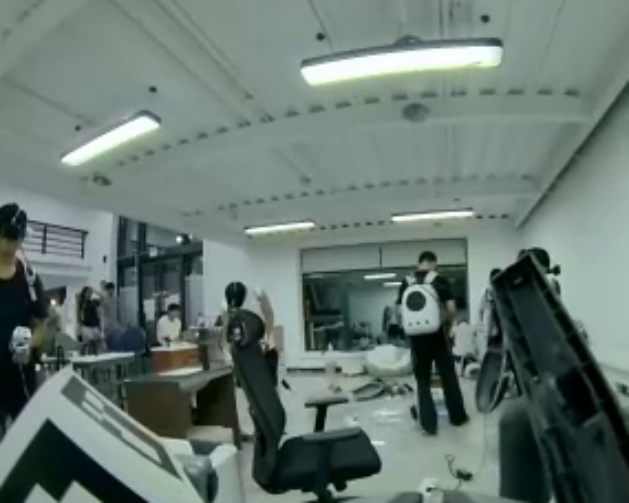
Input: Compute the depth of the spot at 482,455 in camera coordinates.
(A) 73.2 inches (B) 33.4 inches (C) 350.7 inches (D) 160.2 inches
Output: (A)
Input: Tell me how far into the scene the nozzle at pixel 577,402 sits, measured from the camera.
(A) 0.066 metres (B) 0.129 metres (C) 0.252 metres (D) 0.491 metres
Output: (B)
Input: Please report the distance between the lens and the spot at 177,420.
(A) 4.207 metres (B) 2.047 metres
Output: (B)
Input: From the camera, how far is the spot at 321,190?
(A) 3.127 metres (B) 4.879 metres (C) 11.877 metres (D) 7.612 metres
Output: (B)
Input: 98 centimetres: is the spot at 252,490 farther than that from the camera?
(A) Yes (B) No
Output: (A)
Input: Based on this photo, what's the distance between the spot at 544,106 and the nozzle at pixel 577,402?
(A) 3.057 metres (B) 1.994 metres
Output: (A)
